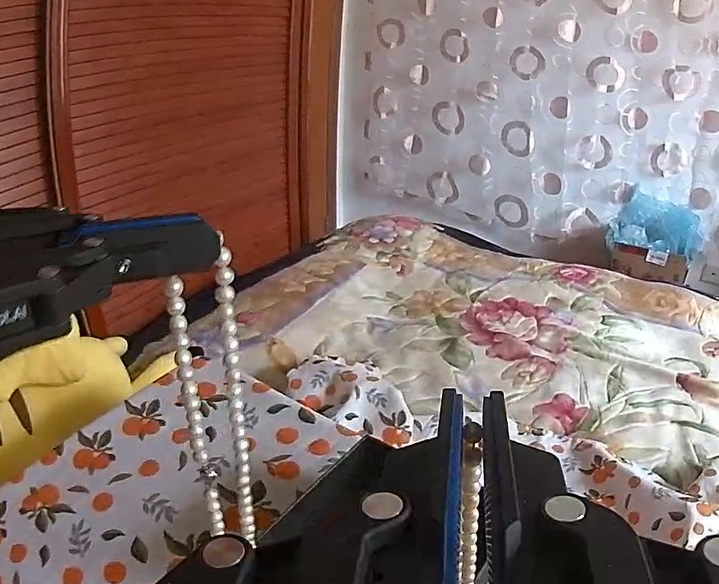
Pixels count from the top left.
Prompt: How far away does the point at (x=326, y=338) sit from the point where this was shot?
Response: 1.074 m.

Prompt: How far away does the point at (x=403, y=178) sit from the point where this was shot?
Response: 2.314 m.

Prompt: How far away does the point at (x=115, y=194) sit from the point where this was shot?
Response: 0.949 m.

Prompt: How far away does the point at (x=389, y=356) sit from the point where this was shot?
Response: 1.041 m.

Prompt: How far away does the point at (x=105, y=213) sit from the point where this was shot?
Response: 0.944 m.

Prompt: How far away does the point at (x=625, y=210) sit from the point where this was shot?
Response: 1.819 m.

